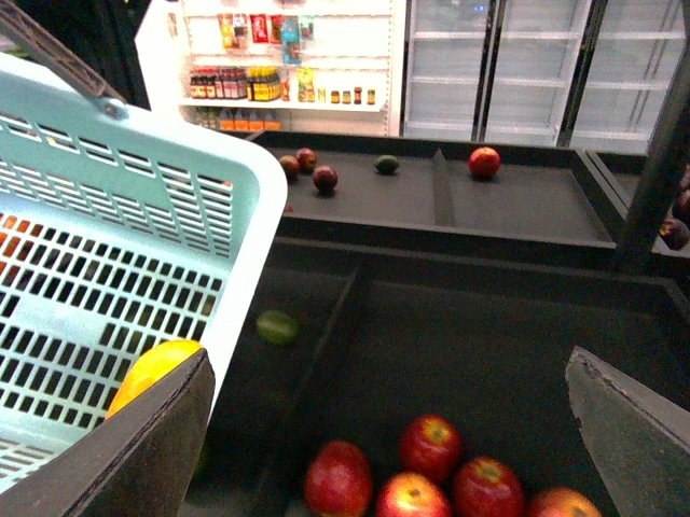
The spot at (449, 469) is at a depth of 52 cm.
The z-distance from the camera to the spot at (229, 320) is 26 cm.
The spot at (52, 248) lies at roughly 45 cm from the camera.
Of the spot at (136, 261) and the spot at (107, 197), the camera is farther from the spot at (136, 261).
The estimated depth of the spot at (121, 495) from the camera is 7 cm.
